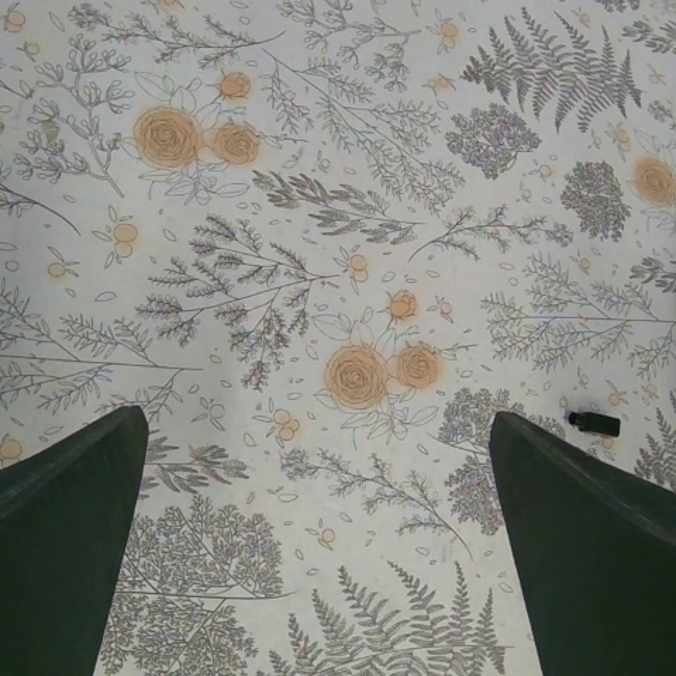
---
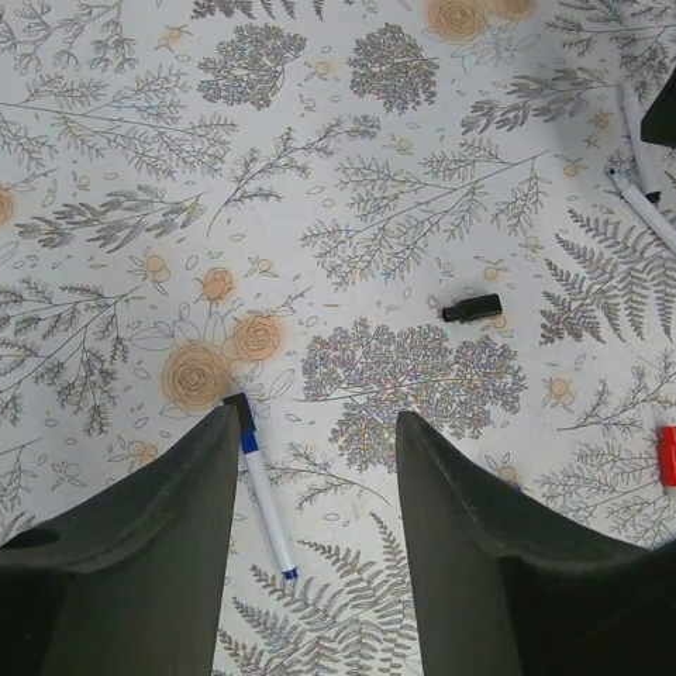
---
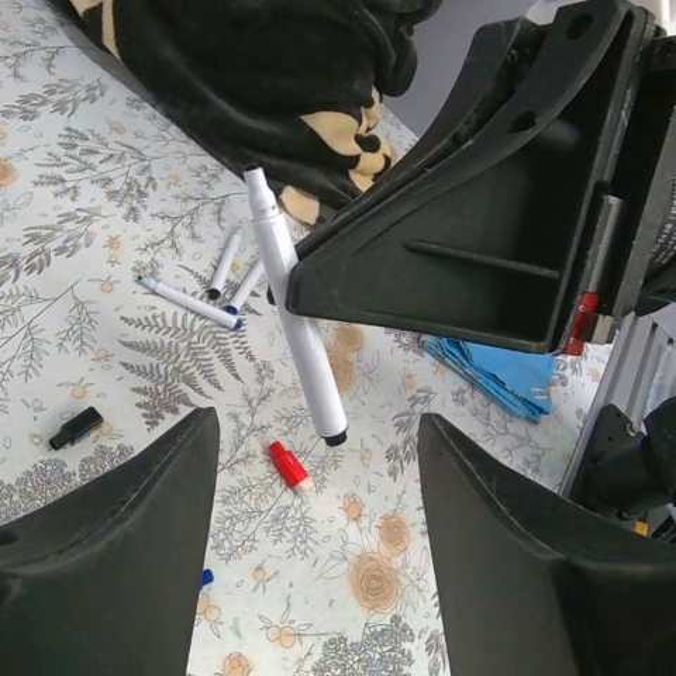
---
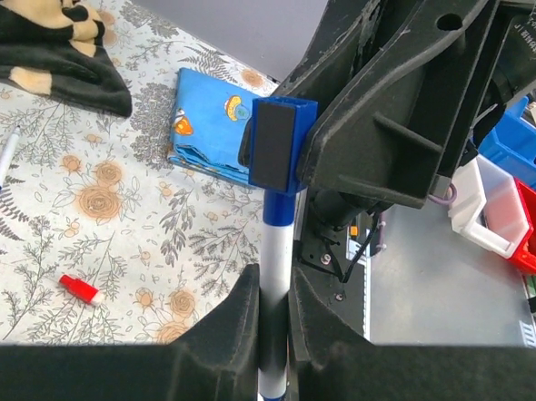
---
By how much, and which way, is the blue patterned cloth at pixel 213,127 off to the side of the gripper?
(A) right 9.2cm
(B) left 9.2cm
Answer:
B
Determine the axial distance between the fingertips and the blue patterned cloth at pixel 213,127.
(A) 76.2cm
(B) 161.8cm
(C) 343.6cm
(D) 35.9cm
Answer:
D
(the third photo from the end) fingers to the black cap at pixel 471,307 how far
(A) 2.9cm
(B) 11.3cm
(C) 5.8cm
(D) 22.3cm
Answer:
D
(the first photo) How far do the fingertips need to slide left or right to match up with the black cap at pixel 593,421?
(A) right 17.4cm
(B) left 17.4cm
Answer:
A
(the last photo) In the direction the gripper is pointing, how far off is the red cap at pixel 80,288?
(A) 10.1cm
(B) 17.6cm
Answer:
A
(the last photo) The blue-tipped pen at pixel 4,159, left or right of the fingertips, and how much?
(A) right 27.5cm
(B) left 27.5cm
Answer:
B
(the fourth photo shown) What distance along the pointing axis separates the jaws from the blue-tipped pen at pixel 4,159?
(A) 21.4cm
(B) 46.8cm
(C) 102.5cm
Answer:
A
